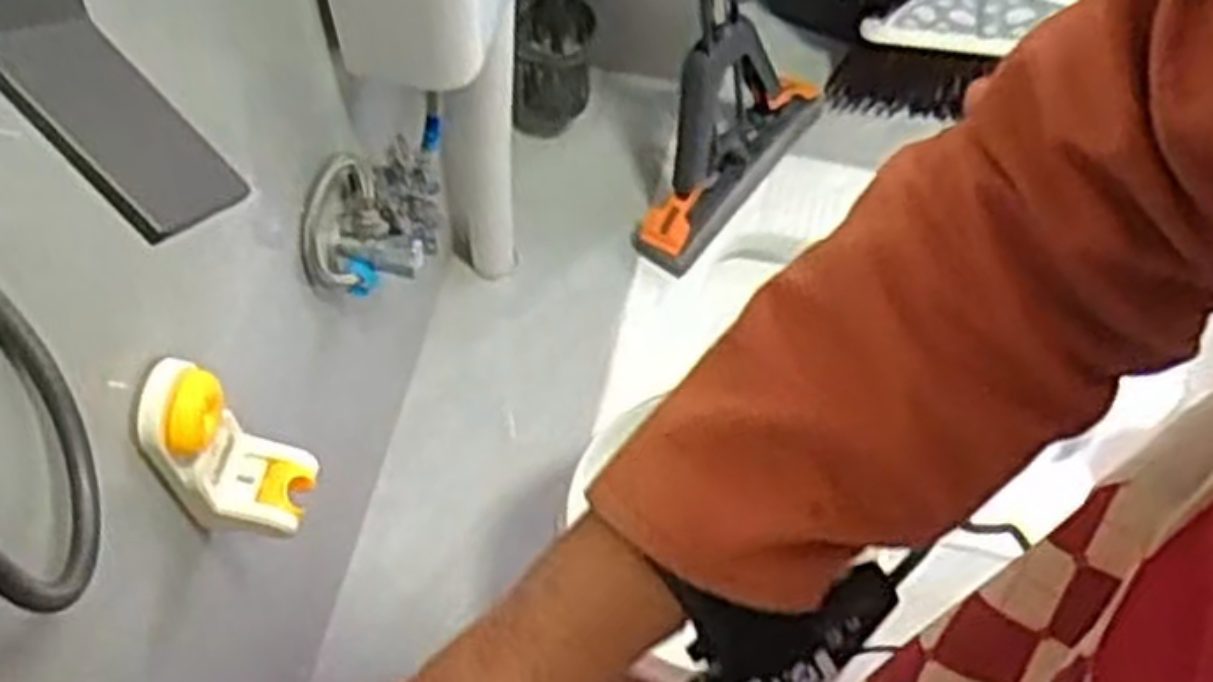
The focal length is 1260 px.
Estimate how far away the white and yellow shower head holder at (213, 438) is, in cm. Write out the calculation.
Endpoints: (138, 392), (300, 525)
Real size ≈ 13.0 cm
Size in pixels = √((300 − 138)² + (525 − 392)²) = 210 px
Distance from the camera = focal length × real size ÷ size in pixels = 1260 × 13.0 ÷ 210 = 78.0 cm
